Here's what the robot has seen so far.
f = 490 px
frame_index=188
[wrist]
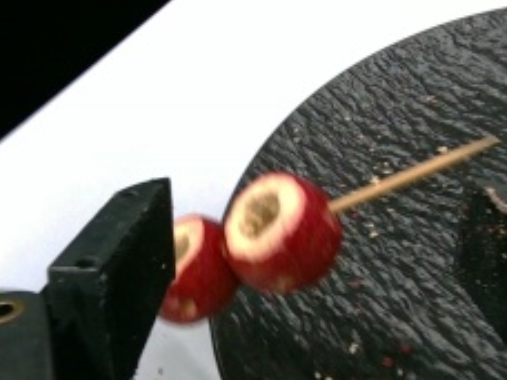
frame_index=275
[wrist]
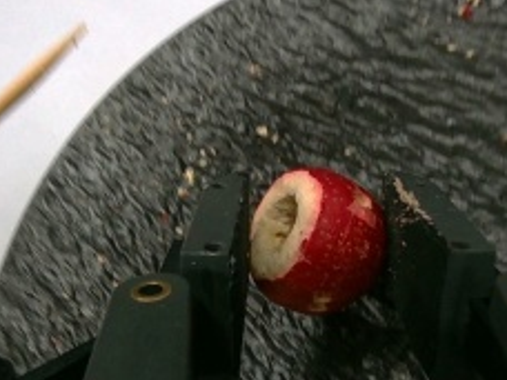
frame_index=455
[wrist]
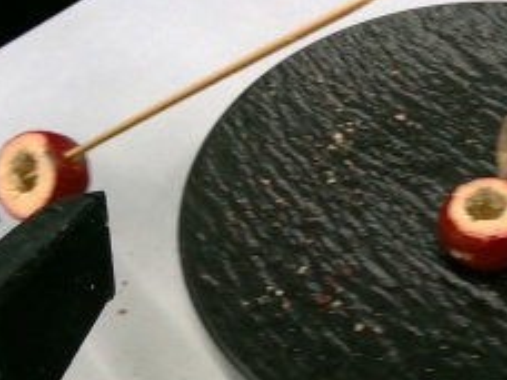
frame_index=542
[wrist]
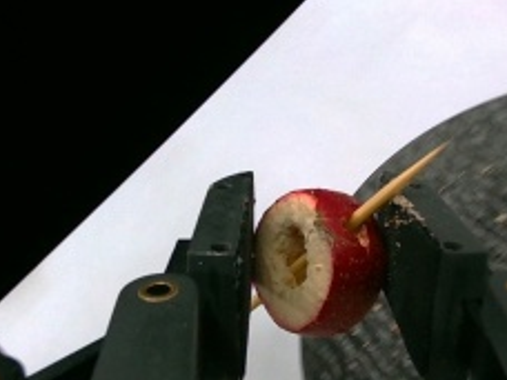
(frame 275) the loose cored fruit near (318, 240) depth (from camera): 8.8 centimeters.
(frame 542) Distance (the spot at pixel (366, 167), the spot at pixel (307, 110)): 10.6 centimeters.
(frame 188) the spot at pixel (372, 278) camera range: 16.8 centimeters.
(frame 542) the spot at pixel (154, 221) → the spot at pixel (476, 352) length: 36.9 centimeters.
